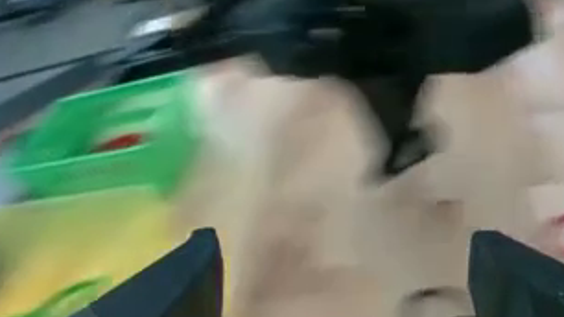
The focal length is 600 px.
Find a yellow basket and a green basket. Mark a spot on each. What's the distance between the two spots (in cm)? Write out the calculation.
Yellow basket: pixel (8, 255), depth ≈ 45.1 cm
Green basket: pixel (144, 107), depth ≈ 55.4 cm
Difference across the image ≈ 14.3 cm
Depth difference = 55.4 - 45.1 = 10.3 cm
Straight-line distance = sqrt(difference across the image^2 + depth difference^2) = sqrt(14.3^2 + 10.3^2) = 17.6 cm
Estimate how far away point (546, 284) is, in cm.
8.2
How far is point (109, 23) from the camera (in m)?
3.78
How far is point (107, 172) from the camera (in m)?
0.47
